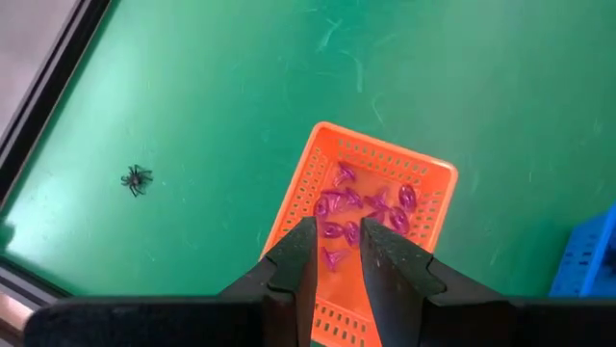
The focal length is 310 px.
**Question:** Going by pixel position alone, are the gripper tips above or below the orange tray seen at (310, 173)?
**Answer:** Below.

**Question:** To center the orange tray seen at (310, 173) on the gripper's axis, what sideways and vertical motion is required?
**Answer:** Left 1.1 centimeters; down 2.9 centimeters.

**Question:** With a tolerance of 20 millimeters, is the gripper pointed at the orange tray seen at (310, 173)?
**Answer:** no

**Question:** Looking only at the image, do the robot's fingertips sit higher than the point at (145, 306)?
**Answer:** Yes.

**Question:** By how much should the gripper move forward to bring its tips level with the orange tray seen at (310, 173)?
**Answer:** Approximately 14.5 centimeters.

